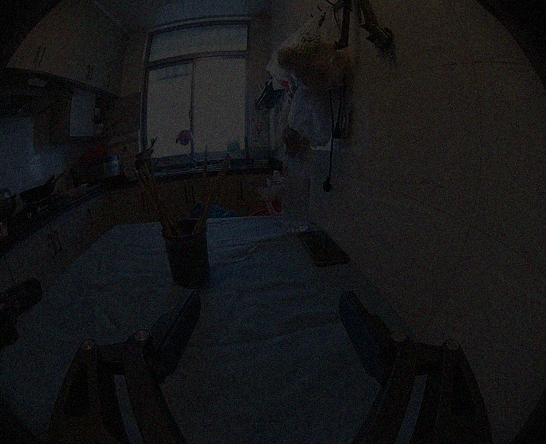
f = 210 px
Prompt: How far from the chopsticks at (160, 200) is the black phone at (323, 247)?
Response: 359 mm

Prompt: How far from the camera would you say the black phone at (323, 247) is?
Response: 476 mm

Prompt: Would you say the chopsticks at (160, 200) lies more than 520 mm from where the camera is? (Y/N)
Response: N

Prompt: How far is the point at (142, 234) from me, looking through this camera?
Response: 550 mm

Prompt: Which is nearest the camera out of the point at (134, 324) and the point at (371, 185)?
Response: The point at (134, 324)

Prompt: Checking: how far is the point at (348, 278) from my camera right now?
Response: 378 mm

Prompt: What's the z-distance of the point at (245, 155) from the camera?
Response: 1946 mm

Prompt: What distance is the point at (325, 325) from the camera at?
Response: 273 mm

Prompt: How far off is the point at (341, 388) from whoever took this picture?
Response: 175 mm

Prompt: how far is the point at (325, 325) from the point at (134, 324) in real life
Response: 284 mm

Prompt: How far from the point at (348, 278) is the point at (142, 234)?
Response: 567 mm

